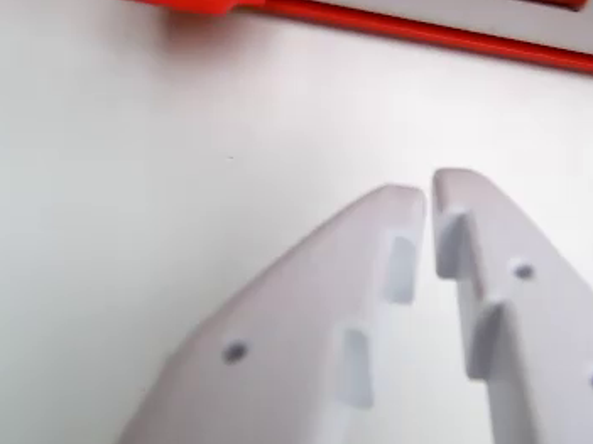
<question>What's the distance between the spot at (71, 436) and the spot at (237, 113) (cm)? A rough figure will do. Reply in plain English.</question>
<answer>The actual distance between the spot at (71, 436) and the spot at (237, 113) is close to 8 cm.</answer>
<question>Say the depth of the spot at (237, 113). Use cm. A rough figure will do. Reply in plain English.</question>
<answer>Measured from the camera, the spot at (237, 113) is 13 cm away.</answer>
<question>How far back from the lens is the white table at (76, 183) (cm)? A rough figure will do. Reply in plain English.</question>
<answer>The distance between the lens and the white table at (76, 183) is 14 cm.</answer>
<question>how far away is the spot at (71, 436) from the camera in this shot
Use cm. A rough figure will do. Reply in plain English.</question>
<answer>The range from the camera to the spot at (71, 436) is 14 cm.</answer>
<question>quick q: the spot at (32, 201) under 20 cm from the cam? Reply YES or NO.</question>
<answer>YES</answer>
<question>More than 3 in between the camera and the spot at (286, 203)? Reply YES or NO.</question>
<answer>YES</answer>
